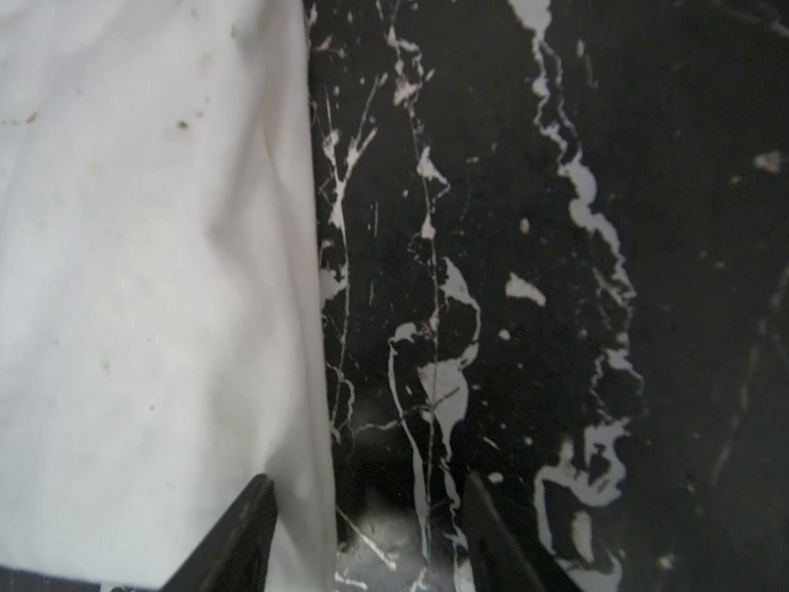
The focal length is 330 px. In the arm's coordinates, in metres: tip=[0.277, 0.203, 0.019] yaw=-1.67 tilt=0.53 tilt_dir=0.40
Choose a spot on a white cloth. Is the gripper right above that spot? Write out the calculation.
White cloth: pixel (120, 371)
Where the gripper would land: (380, 474)
Offset right in the picture ≈ -0.075 m
Offset up in the picture ≈ 0.030 m
Picture right, in the arm's axes = (cos(yaw), sin(yaw)) = (cos(-1.67), sin(-1.67)) = (-0.099, -0.995)
Picture up, in the arm's axes = (-sin(yaw), cos(yaw)) = (0.995, -0.099)
Move = offset right · picture right + offset up · picture up = -0.075 · (-0.099, -0.995) + 0.030 · (0.995, -0.099) = (0.037, 0.072) m
New position = tip + move = (0.277, 0.203) + (0.037, 0.072) = (0.314, 0.275) m
Length of the move = √(0.037² + 0.072²) = 0.081 m
Lined up (within 0.02 m)? 0.081 ≥ 0.02, so no
